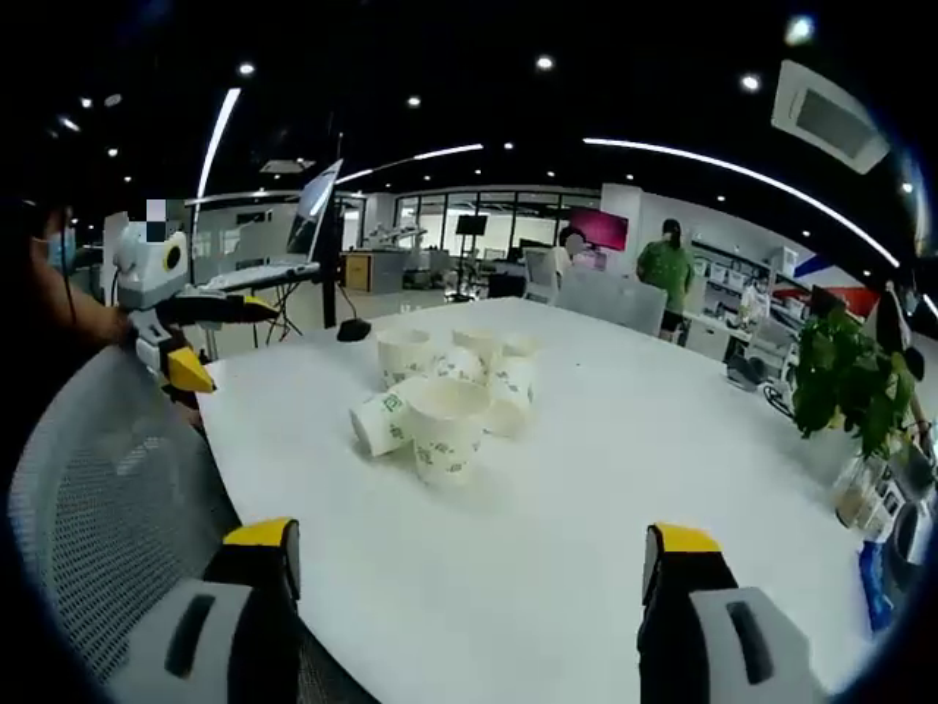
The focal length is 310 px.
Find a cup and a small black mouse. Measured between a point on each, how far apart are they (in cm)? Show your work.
Cup: at (450, 407), depth: about 26.0 cm
Small black mouse: at (356, 329), depth: about 63.1 cm
Gap in the image plane: about 26.2 cm
Depth gap = 63.1 - 26.0 = 37.1 cm
Total distance = sqrt(gap in the image plane^2 + depth gap^2) = sqrt(26.2^2 + 37.1^2) = 45.4 cm
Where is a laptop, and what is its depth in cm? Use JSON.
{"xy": [298, 241], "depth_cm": 65.0}
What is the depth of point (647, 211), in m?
4.023
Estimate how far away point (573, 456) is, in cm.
33.4
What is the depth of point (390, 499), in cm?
25.2
